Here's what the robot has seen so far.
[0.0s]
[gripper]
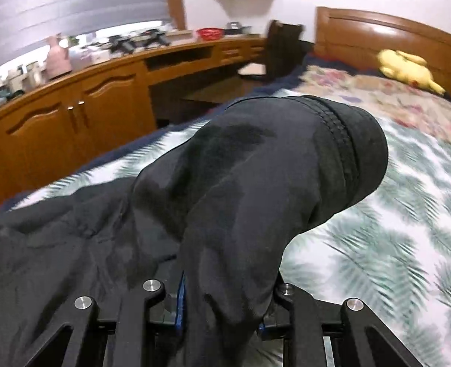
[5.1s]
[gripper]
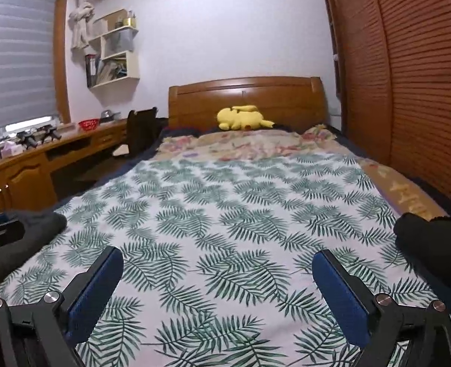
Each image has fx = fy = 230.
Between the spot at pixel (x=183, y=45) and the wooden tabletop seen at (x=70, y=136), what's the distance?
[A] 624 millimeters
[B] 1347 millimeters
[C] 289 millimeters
[B] 1347 millimeters
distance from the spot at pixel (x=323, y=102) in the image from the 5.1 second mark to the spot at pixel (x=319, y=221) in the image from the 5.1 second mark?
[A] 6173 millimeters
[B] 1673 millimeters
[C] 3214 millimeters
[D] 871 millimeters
[B] 1673 millimeters
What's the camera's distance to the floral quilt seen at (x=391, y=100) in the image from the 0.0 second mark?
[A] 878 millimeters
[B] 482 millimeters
[A] 878 millimeters
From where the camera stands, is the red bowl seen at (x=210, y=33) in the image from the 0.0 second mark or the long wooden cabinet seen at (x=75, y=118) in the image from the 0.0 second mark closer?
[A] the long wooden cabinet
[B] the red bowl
[A] the long wooden cabinet
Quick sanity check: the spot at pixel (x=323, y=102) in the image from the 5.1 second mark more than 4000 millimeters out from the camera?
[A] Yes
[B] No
[B] No
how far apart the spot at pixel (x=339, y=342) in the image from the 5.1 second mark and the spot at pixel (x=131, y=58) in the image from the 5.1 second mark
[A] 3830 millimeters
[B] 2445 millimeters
[B] 2445 millimeters
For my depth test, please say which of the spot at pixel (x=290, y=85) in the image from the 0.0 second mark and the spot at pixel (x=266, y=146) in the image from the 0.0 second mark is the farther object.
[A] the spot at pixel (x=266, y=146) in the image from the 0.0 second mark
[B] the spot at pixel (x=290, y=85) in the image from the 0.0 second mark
[B] the spot at pixel (x=290, y=85) in the image from the 0.0 second mark
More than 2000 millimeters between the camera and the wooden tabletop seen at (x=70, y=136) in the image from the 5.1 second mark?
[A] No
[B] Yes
[A] No
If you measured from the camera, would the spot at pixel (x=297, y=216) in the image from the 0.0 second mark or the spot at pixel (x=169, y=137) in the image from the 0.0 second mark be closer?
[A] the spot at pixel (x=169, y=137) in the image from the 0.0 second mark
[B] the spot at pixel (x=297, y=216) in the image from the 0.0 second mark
[B] the spot at pixel (x=297, y=216) in the image from the 0.0 second mark
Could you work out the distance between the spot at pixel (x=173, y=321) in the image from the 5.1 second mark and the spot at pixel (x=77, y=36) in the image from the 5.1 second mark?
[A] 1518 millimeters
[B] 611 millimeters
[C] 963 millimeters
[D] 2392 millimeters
[D] 2392 millimeters
